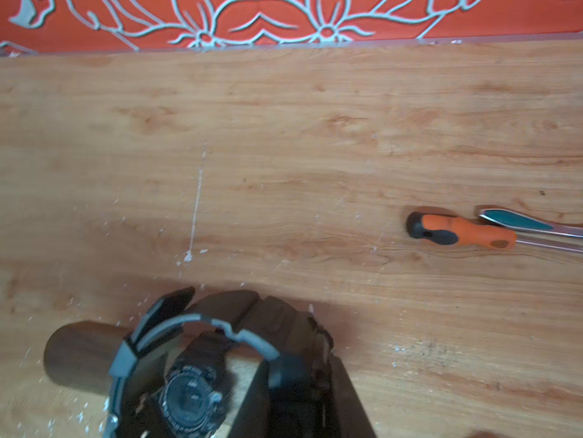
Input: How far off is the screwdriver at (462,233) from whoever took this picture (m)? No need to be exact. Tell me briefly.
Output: Roughly 0.29 m from the viewpoint.
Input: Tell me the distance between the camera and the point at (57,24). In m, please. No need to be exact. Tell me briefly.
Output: 0.56 m from the camera.
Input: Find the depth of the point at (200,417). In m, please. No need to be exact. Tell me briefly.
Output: I'd estimate 0.21 m.
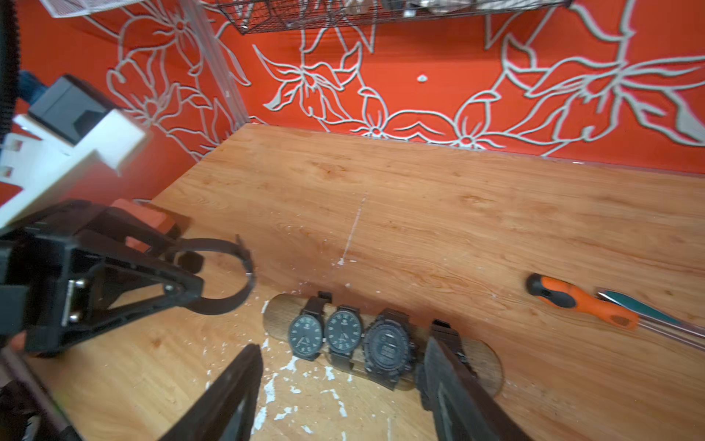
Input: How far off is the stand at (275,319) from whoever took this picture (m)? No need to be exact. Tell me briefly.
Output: Roughly 0.29 m from the viewpoint.
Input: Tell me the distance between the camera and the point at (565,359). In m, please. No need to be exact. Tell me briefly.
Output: 0.29 m from the camera.
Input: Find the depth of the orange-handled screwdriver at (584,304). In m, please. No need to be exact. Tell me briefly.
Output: I'd estimate 0.30 m.
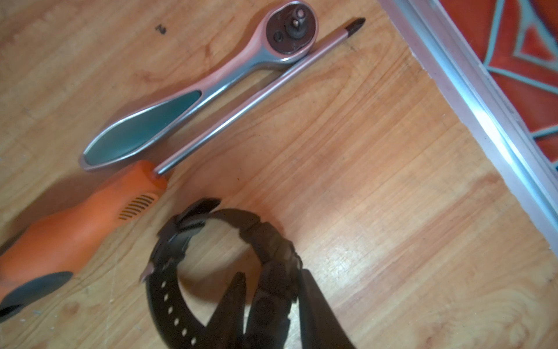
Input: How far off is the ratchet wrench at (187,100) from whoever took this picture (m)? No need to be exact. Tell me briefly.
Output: Roughly 0.12 m from the viewpoint.
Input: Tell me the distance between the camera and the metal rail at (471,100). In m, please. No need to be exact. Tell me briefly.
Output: 0.15 m from the camera.
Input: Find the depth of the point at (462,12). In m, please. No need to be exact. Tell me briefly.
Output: I'd estimate 0.15 m.
